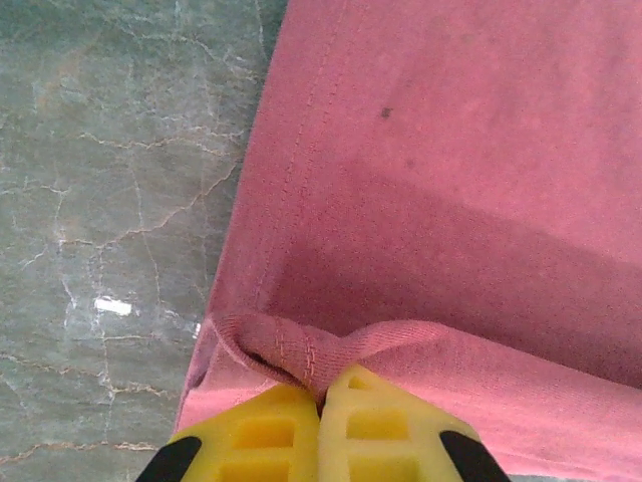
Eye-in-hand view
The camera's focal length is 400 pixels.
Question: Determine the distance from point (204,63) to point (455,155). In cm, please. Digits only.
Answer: 8.2

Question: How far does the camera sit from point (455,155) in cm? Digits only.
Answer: 12.7

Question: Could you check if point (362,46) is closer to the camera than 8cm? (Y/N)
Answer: N

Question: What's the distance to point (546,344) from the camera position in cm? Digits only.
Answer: 15.6

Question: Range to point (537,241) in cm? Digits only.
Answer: 14.1

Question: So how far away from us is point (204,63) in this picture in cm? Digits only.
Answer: 11.1

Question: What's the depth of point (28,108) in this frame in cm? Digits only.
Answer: 11.0

